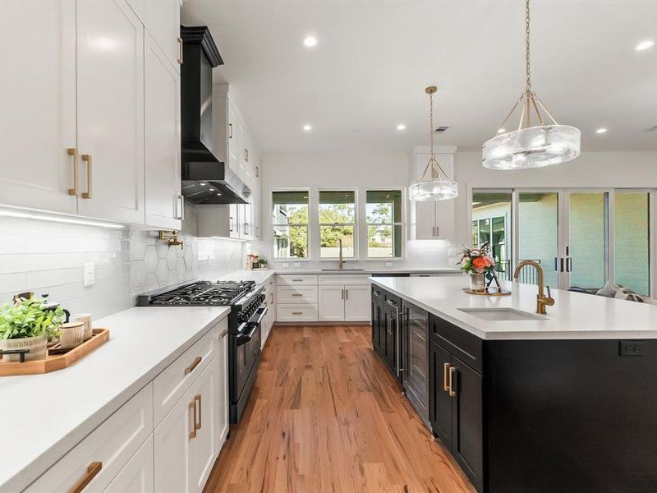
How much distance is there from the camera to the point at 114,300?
1.80 meters

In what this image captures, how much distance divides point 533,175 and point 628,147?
1.63 meters

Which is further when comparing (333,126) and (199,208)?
(333,126)

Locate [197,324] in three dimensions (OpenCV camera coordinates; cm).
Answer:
(-64, 38, 155)

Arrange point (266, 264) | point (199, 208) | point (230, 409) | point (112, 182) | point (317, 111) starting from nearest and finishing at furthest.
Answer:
1. point (112, 182)
2. point (230, 409)
3. point (199, 208)
4. point (317, 111)
5. point (266, 264)

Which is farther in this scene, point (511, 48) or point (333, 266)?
point (333, 266)

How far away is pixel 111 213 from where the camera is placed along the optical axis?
1.25 m

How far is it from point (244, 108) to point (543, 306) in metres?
3.60

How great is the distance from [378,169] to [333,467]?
4.87 m

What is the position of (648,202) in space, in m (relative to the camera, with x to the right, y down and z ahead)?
(5.84, -0.81, 6.16)

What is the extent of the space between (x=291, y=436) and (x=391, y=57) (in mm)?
3185

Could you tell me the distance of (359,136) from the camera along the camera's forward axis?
16.3 feet

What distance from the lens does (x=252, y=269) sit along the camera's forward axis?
527cm

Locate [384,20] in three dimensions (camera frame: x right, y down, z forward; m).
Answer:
(0.42, -1.70, 2.44)

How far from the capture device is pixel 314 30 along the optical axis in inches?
99.4

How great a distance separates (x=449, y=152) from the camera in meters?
5.60

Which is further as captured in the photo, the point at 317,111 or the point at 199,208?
the point at 317,111

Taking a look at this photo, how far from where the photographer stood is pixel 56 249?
1353mm

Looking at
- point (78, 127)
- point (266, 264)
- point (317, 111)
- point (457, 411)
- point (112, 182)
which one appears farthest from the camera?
point (266, 264)

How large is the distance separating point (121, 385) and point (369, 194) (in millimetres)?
5402

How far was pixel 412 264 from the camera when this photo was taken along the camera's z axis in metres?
5.89

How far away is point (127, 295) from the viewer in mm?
1934

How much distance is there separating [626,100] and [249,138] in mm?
4705
